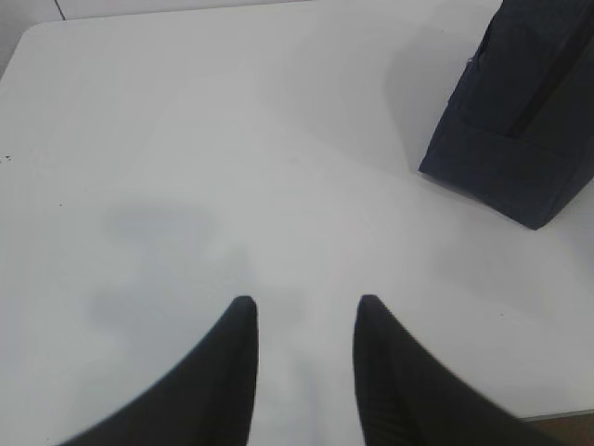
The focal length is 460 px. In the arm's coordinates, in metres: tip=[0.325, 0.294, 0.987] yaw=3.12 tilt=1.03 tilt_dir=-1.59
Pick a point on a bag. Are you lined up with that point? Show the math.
Bag: at (512, 141)
Spot straight below the gripper: below the picture
Offset right in the picture: about 0.169 m
Offset up in the picture: about 0.226 m
Picture right, in the arm's axes = (cos(yaw), sin(yaw)) = (cos(3.12), sin(3.12)) = (-1.000, 0.022)
Picture up, in the arm's axes = (-sin(yaw), cos(yaw)) = (-0.022, -1.000)
Move = offset right * picture right + offset up * picture up = 0.169 * (-1.000, 0.022) + 0.226 * (-0.022, -1.000) = (-0.174, -0.222) m
New position = tip + move = (0.325, 0.294) + (-0.174, -0.222) = (0.151, 0.072) m
Distance to move = sqrt((-0.174)^2 + (-0.222)^2) = 0.282 m
Lined up (within 0.02 m)? 0.282 >= 0.02, so no
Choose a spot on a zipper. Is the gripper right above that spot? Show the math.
Zipper: at (582, 34)
Spot straight below the gripper: below the picture
Offset right in the picture: about 0.176 m
Offset up in the picture: about 0.221 m
Picture right, in the arm's axes = (cos(yaw), sin(yaw)) = (cos(3.12), sin(3.12)) = (-1.000, 0.022)
Picture up, in the arm's axes = (-sin(yaw), cos(yaw)) = (-0.022, -1.000)
Move = offset right * picture right + offset up * picture up = 0.176 * (-1.000, 0.022) + 0.221 * (-0.022, -1.000) = (-0.181, -0.217) m
New position = tip + move = (0.325, 0.294) + (-0.181, -0.217) = (0.144, 0.077) m
Distance to move = sqrt((-0.181)^2 + (-0.217)^2) = 0.283 m
Lined up (within 0.02 m)? 0.283 >= 0.02, so no
